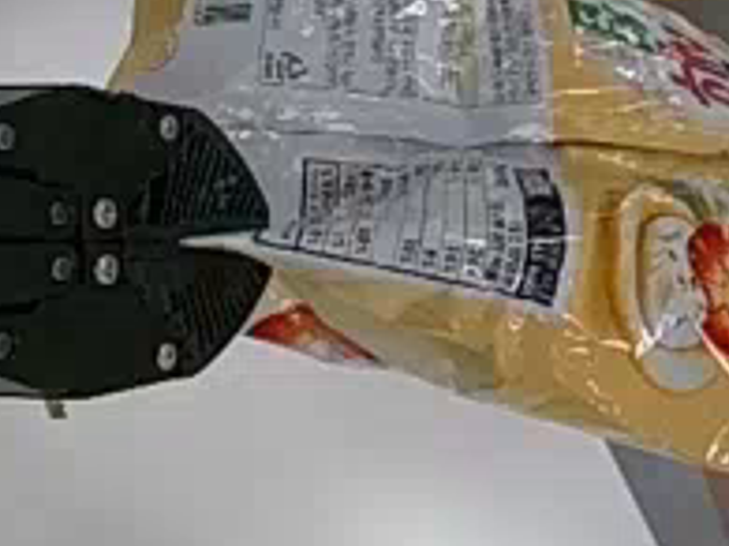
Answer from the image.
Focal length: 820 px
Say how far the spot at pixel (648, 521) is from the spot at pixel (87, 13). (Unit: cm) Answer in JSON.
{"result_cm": 268.9}
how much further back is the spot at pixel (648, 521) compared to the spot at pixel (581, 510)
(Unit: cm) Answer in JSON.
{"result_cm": 191.8}
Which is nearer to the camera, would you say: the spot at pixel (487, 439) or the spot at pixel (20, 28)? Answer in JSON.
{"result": "spot at pixel (20, 28)"}
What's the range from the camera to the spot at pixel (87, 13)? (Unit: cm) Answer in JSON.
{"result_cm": 39.5}
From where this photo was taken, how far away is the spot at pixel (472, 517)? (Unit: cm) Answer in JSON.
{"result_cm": 61.1}
